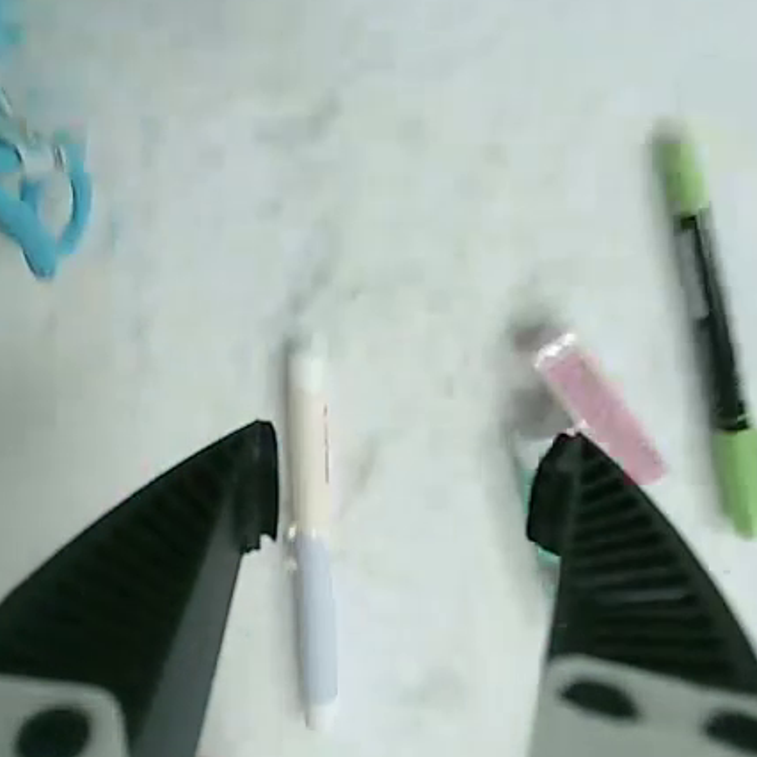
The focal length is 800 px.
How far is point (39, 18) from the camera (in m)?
0.253
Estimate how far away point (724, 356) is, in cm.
27.1
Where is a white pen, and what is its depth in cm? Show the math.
Location: (311, 523)
Edges: (302, 342), (316, 724)
Apparent size = sqrt((316 - 302)**2 + (724 - 342)**2) = 382 px
Real size ~ 13.2 cm
Depth = focal length * real size / apparent size = 800 * 13.2 / 382 = 27.6 cm
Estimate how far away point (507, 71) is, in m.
0.262
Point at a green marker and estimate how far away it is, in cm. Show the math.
Location: (711, 334)
Edges: (675, 129), (755, 537)
Apparent size = sqrt((755 - 675)**2 + (537 - 129)**2) = 416 px
Real size ~ 14.1 cm
Depth = focal length * real size / apparent size = 800 * 14.1 / 416 = 27.1 cm
